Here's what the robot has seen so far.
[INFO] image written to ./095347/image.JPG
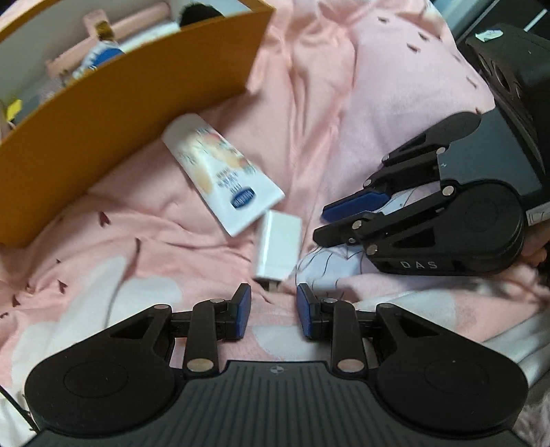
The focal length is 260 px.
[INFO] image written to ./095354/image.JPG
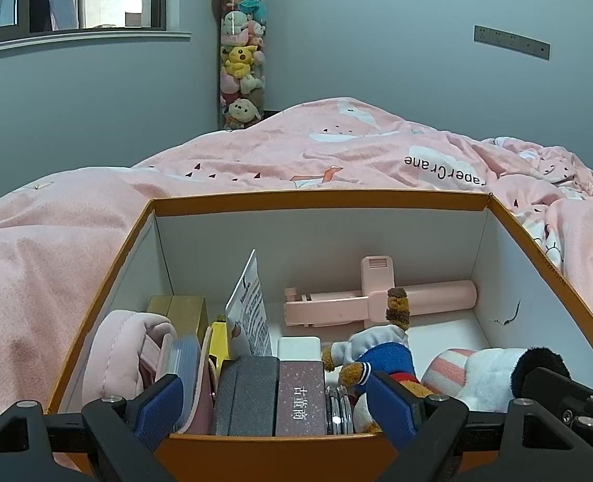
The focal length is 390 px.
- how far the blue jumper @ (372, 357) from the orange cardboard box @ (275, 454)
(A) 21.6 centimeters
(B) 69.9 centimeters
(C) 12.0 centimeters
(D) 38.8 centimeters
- (C)
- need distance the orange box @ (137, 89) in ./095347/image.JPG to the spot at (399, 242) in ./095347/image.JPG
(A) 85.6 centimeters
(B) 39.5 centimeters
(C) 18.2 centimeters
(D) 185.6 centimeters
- (C)
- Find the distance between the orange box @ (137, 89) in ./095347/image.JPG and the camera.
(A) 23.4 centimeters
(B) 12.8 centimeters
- (B)
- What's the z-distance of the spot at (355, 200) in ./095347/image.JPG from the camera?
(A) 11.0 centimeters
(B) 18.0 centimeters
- (B)
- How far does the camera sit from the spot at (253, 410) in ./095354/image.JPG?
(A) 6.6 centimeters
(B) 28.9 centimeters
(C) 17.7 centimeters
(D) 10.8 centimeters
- (C)
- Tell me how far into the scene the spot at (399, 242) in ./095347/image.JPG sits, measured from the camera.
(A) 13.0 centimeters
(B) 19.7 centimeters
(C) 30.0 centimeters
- (A)
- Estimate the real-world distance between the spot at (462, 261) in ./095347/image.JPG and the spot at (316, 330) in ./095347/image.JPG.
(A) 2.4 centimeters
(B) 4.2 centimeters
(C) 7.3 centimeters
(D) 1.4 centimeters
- (C)
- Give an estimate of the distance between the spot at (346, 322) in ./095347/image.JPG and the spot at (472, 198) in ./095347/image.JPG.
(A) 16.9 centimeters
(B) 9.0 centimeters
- (B)
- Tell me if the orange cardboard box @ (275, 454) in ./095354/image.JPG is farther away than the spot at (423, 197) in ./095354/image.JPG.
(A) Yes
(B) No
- (B)
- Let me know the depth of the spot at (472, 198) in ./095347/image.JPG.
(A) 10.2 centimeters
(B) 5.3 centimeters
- (A)
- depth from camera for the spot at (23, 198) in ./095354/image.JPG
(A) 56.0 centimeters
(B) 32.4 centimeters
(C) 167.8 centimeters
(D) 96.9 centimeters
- (B)
